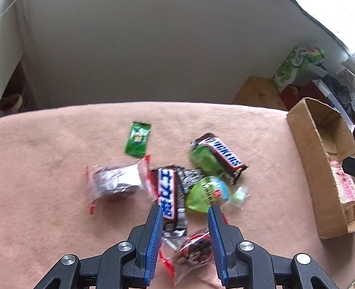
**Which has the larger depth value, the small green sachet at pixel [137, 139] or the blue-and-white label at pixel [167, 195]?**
The small green sachet.

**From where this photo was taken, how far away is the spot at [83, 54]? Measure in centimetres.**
56.1cm.

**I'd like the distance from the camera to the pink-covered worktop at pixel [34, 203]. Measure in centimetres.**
16.5cm.

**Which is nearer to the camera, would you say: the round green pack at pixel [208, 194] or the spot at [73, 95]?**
The round green pack at pixel [208, 194].

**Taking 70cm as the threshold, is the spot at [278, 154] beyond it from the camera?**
No.

